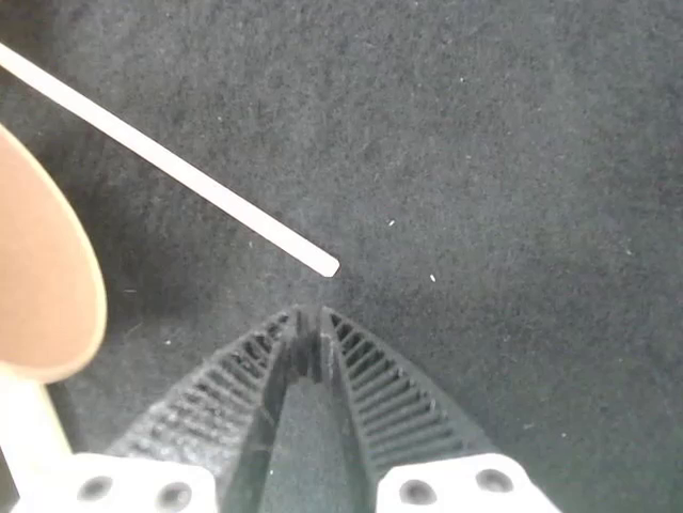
For this image, determine the depth of the surface at (681, 285). (in millimetres) Roughly is fine. Don't use digits.
Answer:
one hundred forty-two millimetres
what depth is the surface at (621, 139) at
(in millimetres) Roughly is fine. Don't use digits.
Answer:
one hundred forty-two millimetres
Could you estimate how far the surface at (244, 343) is from the camera (millimetres)? Roughly is fine. Don't use digits.
Answer:
one hundred thirteen millimetres
From where this photo was taken, how far away is the surface at (393, 33) (millimetres)? Roughly is fine. Don't use digits.
Answer:
one hundred forty-six millimetres
Please give distance of the surface at (681, 285) from the surface at (377, 61). (in millimetres) Roughly is fine. Don't use digits.
Answer:
one hundred eleven millimetres
Next, the distance between the surface at (393, 33) and the surface at (244, 343). (in millimetres) Roughly is fine. Don't use digits.
Answer:
one hundred millimetres
In this picture, how far from the camera is the surface at (232, 48) (millimetres)? Roughly is fine. Don't use digits.
Answer:
one hundred forty-eight millimetres
